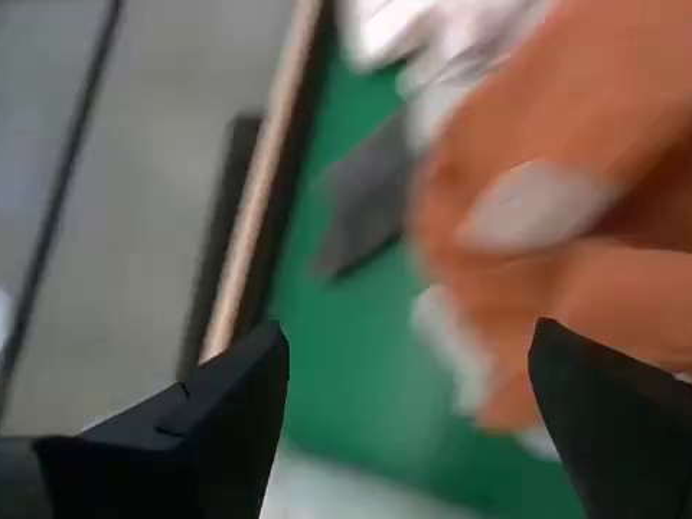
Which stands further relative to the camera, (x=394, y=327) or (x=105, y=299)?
(x=105, y=299)

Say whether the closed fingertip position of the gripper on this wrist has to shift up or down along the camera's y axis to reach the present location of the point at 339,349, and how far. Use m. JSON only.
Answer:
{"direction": "down", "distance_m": 0.049}

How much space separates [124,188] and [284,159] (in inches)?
53.71

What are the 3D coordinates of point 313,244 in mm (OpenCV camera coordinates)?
(-26, -12, 386)

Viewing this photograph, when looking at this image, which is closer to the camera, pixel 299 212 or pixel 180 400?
pixel 180 400

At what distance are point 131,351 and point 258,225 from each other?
4.026 ft

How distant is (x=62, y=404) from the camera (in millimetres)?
1466

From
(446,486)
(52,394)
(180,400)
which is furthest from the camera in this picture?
(52,394)

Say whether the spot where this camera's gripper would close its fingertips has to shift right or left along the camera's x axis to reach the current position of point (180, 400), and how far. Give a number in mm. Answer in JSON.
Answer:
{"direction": "left", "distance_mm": 39}

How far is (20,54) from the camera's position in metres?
1.873

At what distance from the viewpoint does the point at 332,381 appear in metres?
0.357

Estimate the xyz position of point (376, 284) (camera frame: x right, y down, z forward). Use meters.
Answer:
(0.024, 0.020, 0.362)

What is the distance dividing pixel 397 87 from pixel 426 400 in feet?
0.836

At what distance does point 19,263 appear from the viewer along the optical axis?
5.412 ft

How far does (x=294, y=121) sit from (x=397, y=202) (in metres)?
0.132

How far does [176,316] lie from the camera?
1.405 metres

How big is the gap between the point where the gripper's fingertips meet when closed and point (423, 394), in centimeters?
24.3

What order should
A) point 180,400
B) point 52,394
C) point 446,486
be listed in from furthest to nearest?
point 52,394 → point 446,486 → point 180,400

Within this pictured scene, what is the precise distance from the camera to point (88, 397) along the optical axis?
1443 mm

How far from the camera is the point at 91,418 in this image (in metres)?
1.421

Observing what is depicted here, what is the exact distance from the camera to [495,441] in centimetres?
31.2

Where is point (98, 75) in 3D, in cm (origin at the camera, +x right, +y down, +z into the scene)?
(-89.6, -66.6, 172.2)

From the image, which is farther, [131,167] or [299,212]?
[131,167]

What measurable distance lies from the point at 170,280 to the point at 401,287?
4.024 feet

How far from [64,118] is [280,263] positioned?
1732 millimetres

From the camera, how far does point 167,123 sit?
157.4cm

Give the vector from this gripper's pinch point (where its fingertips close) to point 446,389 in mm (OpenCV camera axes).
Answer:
(57, 73, 222)
